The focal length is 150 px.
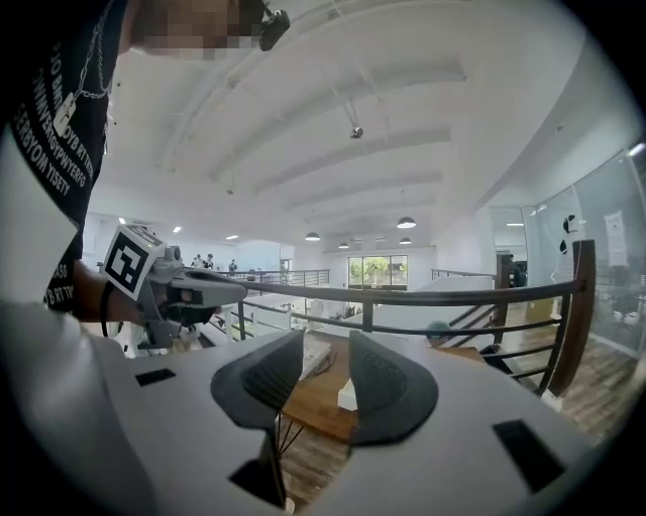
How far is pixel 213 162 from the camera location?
10.412 feet

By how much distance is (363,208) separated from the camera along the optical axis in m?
5.984

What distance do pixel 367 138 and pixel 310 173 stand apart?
1897 mm

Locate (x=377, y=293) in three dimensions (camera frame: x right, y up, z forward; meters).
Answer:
(0.325, -0.232, 0.897)

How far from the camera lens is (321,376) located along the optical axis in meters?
0.538

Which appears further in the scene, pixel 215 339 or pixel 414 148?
pixel 414 148

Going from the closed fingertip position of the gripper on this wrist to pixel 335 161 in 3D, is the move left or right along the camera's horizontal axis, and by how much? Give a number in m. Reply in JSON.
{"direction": "right", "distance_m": 0.294}

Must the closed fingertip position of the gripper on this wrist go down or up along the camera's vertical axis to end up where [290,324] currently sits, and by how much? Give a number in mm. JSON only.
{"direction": "down", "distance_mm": 445}

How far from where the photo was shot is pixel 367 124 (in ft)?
7.876

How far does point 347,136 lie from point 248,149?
2255mm

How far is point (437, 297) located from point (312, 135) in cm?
357.9

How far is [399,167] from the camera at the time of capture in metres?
3.620

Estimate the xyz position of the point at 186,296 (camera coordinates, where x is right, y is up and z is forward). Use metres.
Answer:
(-0.160, -0.047, 0.138)

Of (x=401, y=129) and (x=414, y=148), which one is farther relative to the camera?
(x=414, y=148)

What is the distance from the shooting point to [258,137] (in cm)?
263.5

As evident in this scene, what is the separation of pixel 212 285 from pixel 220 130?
392.5 centimetres

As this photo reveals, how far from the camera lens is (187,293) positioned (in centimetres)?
13.8

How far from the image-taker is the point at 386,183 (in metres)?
4.338

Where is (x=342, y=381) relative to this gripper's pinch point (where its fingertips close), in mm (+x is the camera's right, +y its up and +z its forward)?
(80, -446, 396)

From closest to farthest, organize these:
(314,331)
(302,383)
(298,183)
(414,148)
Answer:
(302,383) < (314,331) < (414,148) < (298,183)

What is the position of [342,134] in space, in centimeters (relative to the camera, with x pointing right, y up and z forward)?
(39.0, 259.0, 271.1)

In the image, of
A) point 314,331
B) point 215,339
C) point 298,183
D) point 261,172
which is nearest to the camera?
point 314,331

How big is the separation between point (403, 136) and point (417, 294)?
3.564 m

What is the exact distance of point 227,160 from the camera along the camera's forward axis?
3.208m

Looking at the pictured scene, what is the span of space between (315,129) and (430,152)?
2.774 metres

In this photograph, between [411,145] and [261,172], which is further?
[261,172]

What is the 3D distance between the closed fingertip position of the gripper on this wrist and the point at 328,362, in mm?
701
